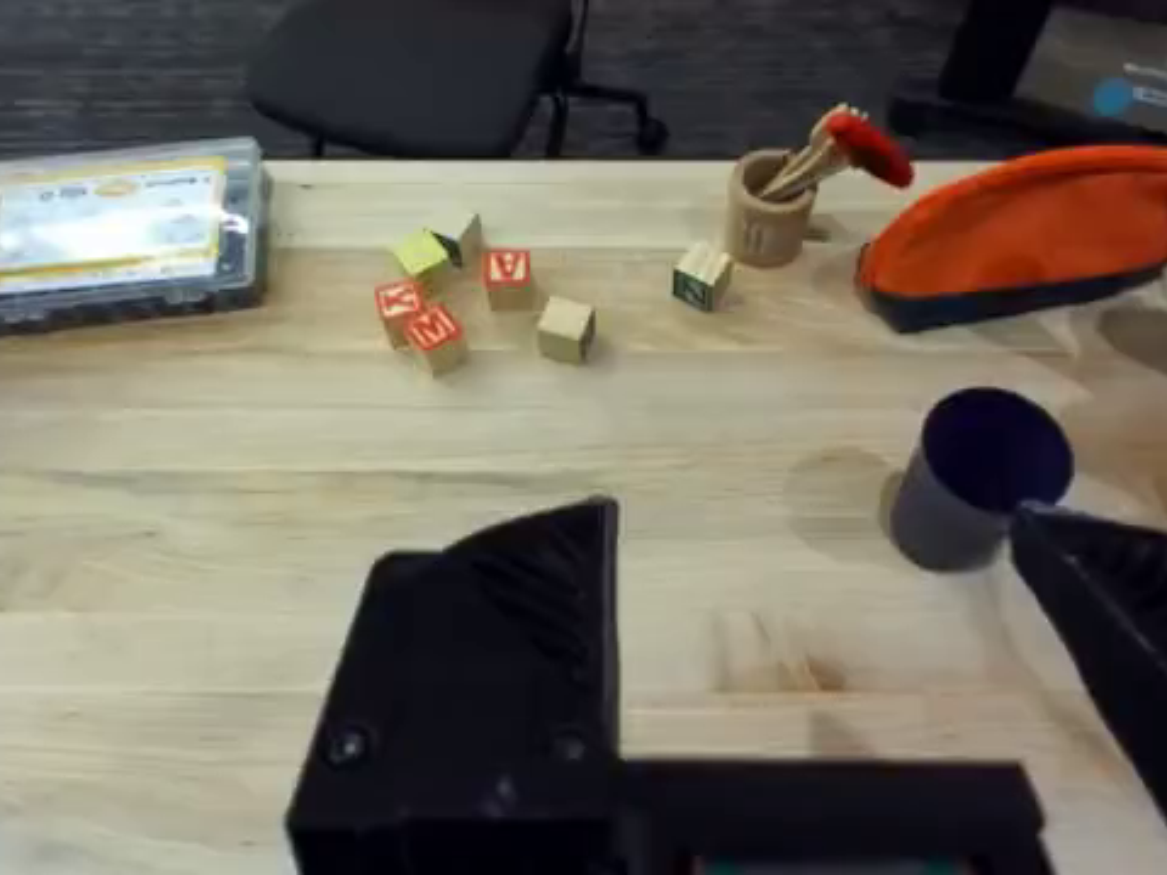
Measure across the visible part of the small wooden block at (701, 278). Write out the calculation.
True size: about 3.9 cm
Edges: (690, 301), (716, 249)
Size in the image = sqrt((716 - 690)^2 + (301 - 249)^2) = 58 px
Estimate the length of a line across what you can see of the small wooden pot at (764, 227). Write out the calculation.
True size: about 5.4 cm
Edges: (730, 204), (810, 212)
Size in the image = sqrt((810 - 730)^2 + (212 - 204)^2) = 80 px
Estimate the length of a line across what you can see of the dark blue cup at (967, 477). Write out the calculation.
True size: about 11.0 cm
Edges: (895, 540), (1044, 412)
Size in the image = sqrt((1044 - 895)^2 + (540 - 412)^2) = 196 px
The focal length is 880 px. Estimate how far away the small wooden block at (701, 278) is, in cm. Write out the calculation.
Depth = focal length * true size / size in the image = 880 * 3.9 / 58 = 59.2 cm
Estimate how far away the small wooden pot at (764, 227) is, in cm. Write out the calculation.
Depth = focal length * true size / size in the image = 880 * 5.4 / 80 = 59.4 cm
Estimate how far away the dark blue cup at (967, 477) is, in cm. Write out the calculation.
Depth = focal length * true size / size in the image = 880 * 11.0 / 196 = 49.4 cm
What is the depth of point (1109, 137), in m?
1.835
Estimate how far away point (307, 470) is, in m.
0.560
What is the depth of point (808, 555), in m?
0.533
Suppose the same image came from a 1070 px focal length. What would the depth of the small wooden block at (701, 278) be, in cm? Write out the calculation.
Depth = focal length * true size / size in the image = 1070 * 3.9 / 58 = 71.9 cm
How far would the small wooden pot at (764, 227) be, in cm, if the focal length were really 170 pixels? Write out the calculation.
Depth = focal length * true size / size in the image = 170 * 5.4 / 80 = 11.5 cm
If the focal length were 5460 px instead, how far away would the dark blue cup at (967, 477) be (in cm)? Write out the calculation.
Depth = focal length * true size / size in the image = 5460 * 11.0 / 196 = 306.4 cm
